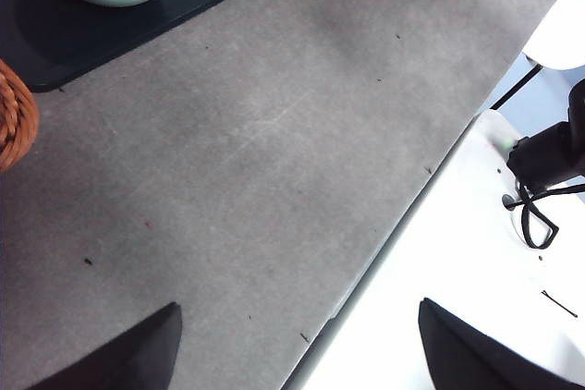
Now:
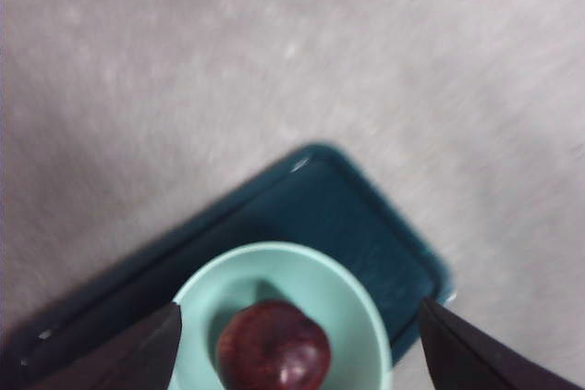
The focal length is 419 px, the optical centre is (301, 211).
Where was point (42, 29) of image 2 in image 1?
out of view
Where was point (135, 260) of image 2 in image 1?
out of view
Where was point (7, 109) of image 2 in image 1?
out of view
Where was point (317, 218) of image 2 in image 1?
out of view
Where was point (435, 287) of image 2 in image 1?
out of view
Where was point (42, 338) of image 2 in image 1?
out of view
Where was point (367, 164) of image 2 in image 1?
out of view
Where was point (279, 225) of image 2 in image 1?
out of view
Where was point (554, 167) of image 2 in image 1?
out of view
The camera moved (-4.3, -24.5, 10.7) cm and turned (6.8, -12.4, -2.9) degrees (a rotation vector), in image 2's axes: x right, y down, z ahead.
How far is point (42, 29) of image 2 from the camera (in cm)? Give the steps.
In image 1: out of view, so can't triangulate
Depth ≈ 32.1 cm
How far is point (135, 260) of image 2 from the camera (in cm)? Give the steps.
In image 1: out of view, so can't triangulate
Depth ≈ 26.6 cm
